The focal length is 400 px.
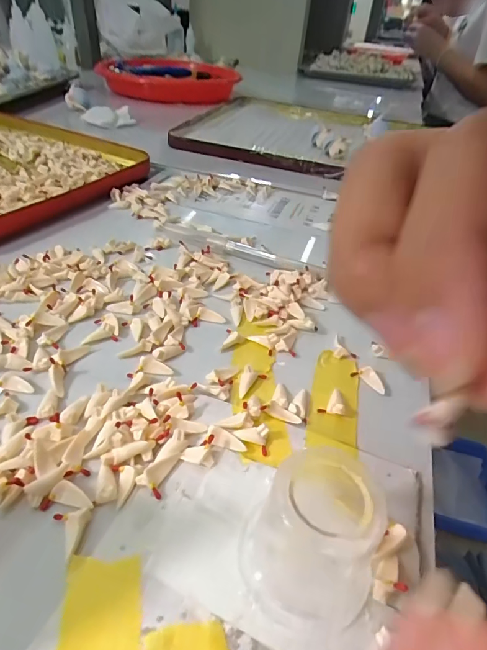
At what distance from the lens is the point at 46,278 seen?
8.68 inches

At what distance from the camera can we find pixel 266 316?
212mm

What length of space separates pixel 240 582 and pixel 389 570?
4.3 cm

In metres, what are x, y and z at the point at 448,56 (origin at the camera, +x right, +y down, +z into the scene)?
(0.543, -0.710, 1.069)

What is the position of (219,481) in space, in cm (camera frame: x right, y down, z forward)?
(-0.8, 5.2, 13.4)

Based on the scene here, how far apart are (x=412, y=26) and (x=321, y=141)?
1.035 m

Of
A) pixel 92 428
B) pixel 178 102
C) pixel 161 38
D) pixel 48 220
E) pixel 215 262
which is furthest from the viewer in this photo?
pixel 161 38

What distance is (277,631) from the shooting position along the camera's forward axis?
10.3cm

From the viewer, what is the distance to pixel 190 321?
0.204m

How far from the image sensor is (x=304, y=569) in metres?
0.113

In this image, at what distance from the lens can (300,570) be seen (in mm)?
113

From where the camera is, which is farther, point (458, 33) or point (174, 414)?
point (458, 33)

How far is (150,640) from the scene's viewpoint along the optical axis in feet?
0.331

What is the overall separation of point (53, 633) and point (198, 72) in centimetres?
76.5

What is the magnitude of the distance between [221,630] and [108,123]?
0.498 m

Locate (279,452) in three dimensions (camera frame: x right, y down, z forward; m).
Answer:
(0.013, 0.047, 0.148)

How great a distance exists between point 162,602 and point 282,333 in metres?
0.125

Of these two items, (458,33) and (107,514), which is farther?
(458,33)

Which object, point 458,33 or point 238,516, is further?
point 458,33

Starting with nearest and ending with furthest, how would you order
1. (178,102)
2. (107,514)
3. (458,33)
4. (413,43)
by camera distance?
1. (107,514)
2. (178,102)
3. (458,33)
4. (413,43)

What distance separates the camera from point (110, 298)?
0.693ft

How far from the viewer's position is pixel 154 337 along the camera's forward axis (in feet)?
0.617

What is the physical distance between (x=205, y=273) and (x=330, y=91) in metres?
0.887
